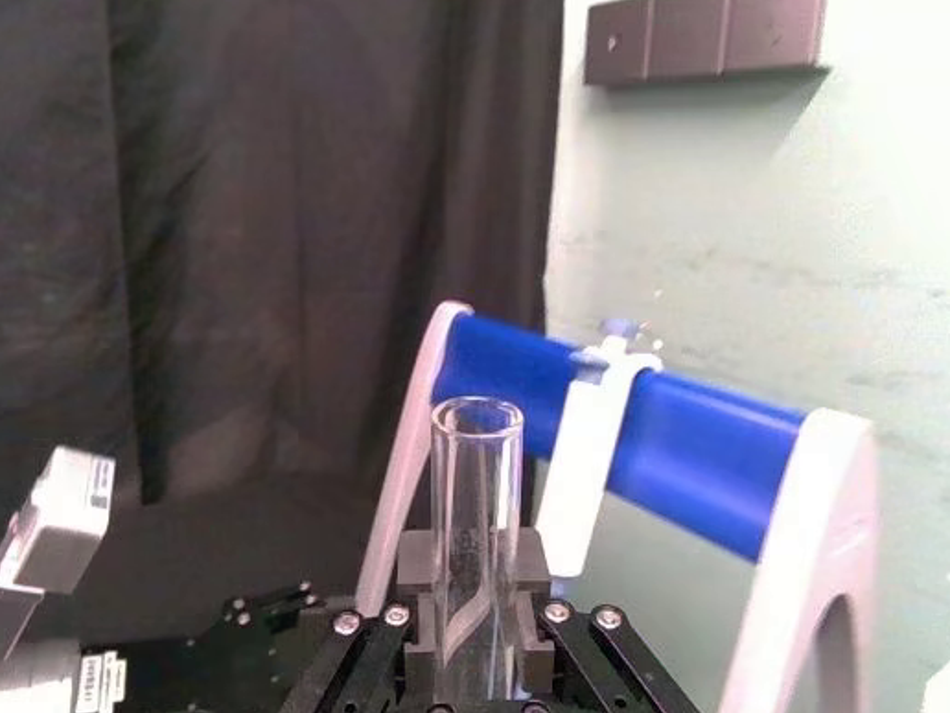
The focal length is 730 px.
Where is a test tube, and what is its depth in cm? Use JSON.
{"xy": [483, 612], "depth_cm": 13.8}
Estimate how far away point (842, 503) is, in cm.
29.7
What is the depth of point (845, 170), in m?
0.645
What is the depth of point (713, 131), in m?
0.740
